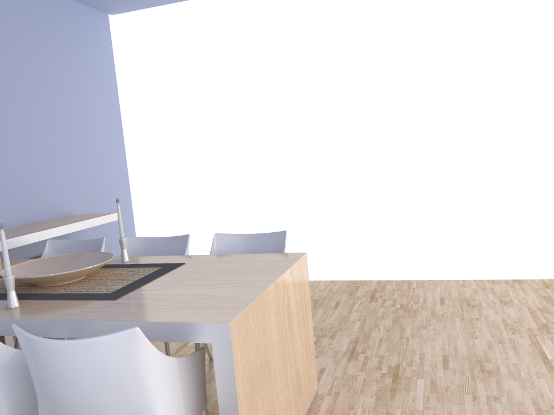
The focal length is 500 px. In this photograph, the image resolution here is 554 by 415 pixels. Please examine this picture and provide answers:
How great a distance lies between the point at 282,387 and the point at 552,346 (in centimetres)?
173

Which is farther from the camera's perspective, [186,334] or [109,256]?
[109,256]

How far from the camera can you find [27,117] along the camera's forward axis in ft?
12.7

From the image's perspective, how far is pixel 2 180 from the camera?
3620 mm

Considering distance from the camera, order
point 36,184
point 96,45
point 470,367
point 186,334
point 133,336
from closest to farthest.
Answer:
point 133,336, point 186,334, point 470,367, point 36,184, point 96,45

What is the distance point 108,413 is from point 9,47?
3.29m

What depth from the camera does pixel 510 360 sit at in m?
2.72

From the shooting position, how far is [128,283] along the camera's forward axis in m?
2.19

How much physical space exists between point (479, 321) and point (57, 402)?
8.91ft

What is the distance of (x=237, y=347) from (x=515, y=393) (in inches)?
60.3

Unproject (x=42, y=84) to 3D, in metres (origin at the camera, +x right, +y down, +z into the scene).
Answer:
(-1.88, -0.99, 4.05)

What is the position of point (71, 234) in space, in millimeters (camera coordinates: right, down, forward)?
(-1749, 232, 4271)

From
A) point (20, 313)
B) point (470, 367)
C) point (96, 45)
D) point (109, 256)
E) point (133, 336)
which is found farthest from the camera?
point (96, 45)

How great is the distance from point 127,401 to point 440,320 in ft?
8.21

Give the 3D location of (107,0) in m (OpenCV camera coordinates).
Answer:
(-1.53, -1.86, 4.54)

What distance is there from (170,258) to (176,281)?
0.54 metres

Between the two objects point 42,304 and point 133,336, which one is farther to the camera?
point 42,304

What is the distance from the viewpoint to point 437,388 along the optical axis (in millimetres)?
2484

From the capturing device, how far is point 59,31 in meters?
4.27

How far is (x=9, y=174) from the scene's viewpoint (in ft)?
12.1

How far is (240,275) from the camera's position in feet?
7.10

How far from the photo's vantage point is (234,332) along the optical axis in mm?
1591

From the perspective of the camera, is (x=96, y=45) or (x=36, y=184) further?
(x=96, y=45)
